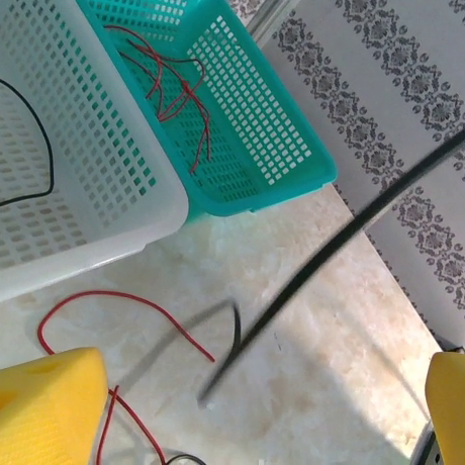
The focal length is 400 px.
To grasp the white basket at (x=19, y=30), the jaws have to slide left.
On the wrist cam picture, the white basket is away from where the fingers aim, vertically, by 2.9 inches up.
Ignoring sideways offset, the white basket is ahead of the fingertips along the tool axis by 14.4 inches.
